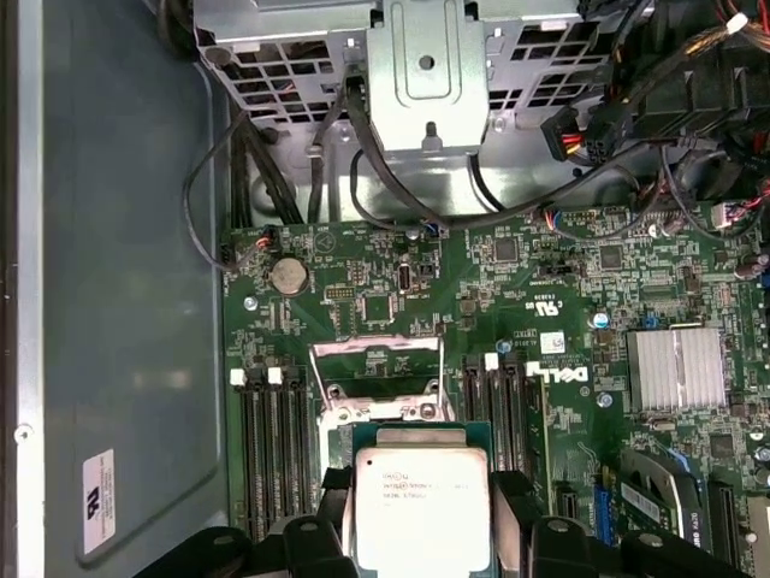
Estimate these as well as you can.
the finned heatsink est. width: 4.6 cm.
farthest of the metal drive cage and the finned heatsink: The finned heatsink.
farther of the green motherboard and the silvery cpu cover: The green motherboard.
